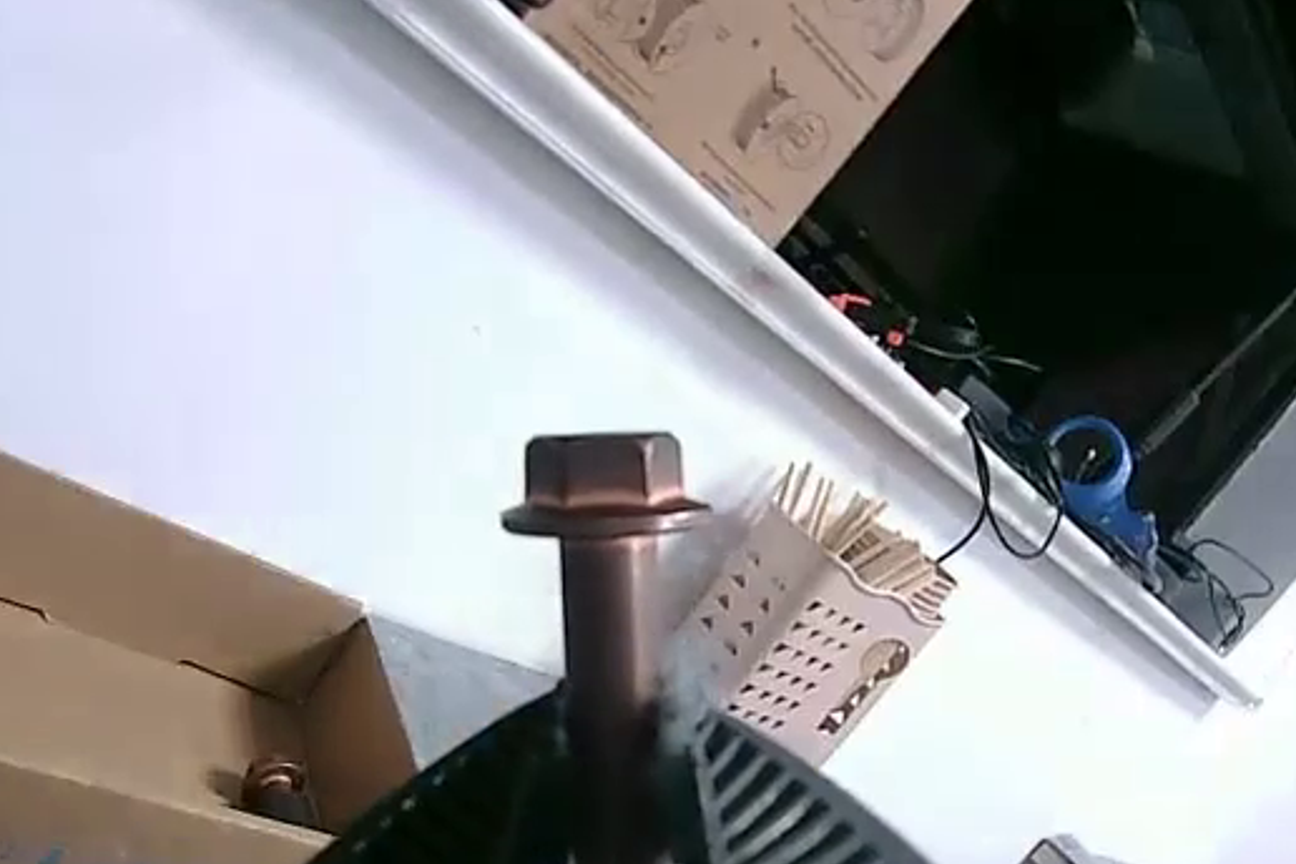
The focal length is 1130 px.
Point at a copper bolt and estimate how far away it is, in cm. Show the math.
Position in the image: (277, 782)
Edge pixels: (245, 781), (308, 796)
Size in the image = √((308 − 245)² + (796 − 781)²) = 65 px
Actual size ≈ 2.1 cm
Distance = focal length × actual size / size in the image = 1130 × 2.1 / 65 = 36.5 cm
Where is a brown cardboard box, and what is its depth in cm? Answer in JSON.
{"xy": [86, 666], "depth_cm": 38.1}
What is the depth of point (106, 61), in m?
0.39
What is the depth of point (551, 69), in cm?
47.2
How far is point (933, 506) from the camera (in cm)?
80.5
